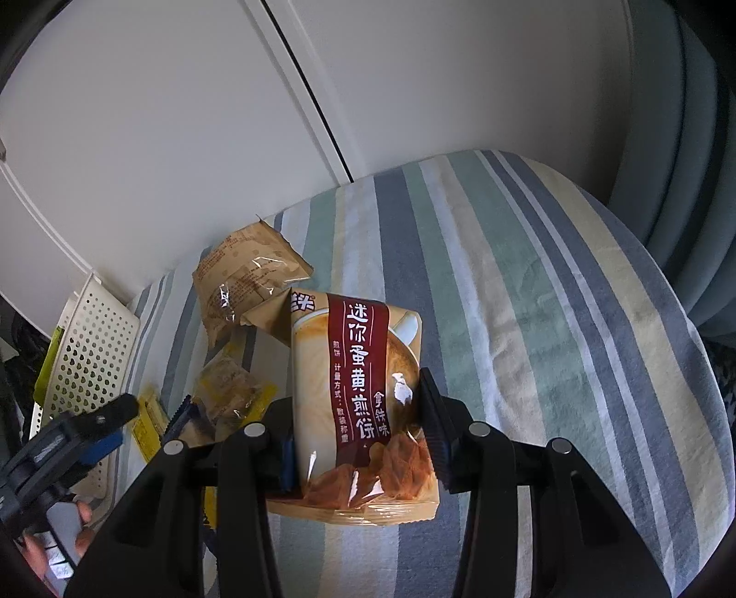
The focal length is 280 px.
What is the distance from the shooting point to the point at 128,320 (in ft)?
0.91

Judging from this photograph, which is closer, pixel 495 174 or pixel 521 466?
pixel 521 466

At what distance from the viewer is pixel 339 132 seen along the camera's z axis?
247 mm

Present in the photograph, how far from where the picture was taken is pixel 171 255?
0.32 metres

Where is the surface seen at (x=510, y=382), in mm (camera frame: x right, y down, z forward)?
(80, 44, 138)

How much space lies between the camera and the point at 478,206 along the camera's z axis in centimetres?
21.7

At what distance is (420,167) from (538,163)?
12.9 centimetres

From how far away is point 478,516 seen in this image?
0.148ft

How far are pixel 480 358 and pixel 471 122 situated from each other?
0.25 m

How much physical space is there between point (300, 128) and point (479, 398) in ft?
0.91

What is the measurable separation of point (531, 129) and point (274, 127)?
28.8cm

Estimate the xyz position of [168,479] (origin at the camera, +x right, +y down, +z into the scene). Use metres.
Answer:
(-0.052, 0.046, 0.049)

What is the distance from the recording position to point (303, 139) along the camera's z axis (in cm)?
24.8

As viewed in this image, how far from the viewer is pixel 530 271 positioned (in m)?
0.17

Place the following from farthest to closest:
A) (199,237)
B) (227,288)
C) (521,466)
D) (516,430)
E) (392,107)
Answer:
(199,237) → (392,107) → (227,288) → (516,430) → (521,466)

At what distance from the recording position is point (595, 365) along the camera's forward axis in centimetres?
12.2

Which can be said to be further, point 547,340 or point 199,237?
point 199,237

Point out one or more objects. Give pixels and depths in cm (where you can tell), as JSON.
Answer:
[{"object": "blue-grey curtain", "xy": [681, 161]}, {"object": "striped cloth", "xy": [529, 299], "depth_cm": 16.0}, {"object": "small clear-wrapped snack", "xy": [226, 391]}]
